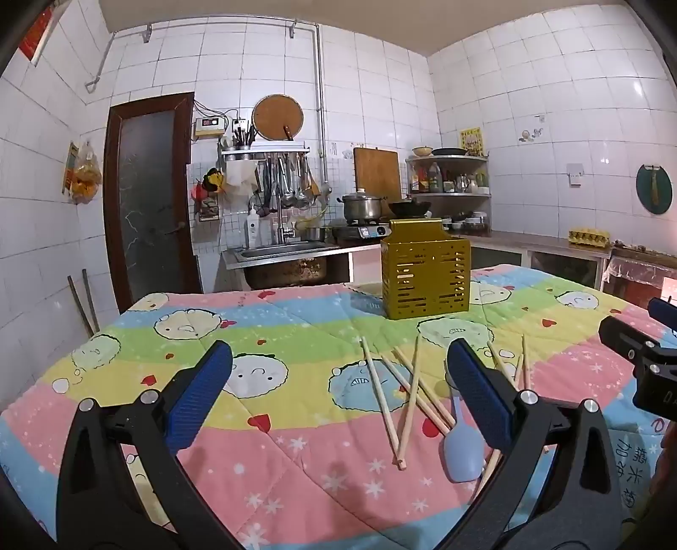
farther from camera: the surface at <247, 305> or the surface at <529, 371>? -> surface at <247, 305>
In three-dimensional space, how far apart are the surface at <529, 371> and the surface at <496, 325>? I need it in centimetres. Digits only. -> 13.5
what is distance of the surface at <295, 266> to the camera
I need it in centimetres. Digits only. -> 128.1
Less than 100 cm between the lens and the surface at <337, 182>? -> no
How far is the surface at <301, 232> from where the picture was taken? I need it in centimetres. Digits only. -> 173.4
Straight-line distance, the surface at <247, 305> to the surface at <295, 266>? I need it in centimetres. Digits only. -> 77.1
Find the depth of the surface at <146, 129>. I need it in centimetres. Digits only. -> 118.7
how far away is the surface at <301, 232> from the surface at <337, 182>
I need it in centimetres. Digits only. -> 47.2
